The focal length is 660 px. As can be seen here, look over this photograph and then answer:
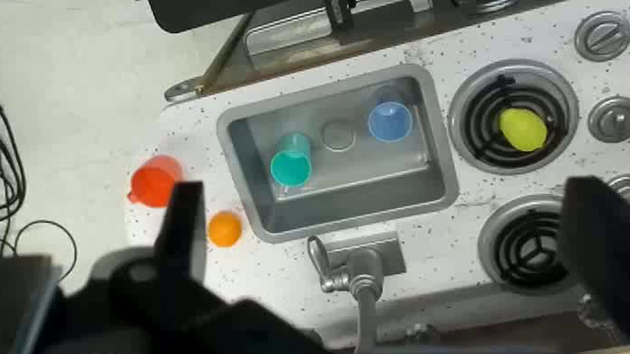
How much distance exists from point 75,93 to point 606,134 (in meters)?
1.040

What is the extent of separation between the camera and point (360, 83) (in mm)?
734

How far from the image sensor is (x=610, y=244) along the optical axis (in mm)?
145

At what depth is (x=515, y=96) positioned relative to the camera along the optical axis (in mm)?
700

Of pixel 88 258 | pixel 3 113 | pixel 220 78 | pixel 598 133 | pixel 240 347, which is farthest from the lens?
pixel 88 258

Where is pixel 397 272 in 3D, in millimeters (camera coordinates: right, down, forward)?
(100, 116, 828)

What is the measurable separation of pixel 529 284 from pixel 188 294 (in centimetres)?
76.4

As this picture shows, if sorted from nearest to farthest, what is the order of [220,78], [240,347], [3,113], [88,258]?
[240,347] → [220,78] → [3,113] → [88,258]

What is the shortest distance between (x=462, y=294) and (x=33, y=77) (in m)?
0.990

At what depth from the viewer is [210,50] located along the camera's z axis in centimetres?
129.1

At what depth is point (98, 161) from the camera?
1.426 m

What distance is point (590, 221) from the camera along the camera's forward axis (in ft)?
0.504

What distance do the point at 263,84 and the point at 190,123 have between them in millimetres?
103

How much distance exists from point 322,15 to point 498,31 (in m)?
0.243

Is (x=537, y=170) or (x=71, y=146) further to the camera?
(x=71, y=146)

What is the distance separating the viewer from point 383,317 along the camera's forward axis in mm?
866

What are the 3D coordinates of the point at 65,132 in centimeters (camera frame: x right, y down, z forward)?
(-54.4, -9.7, 140.0)

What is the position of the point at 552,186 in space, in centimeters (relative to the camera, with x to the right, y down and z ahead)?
(26.5, 0.9, 76.2)

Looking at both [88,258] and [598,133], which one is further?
[88,258]

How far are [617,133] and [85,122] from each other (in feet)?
3.449

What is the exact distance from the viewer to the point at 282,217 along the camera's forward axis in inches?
32.90

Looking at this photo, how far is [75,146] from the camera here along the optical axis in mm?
1412

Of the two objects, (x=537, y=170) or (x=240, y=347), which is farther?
(x=537, y=170)
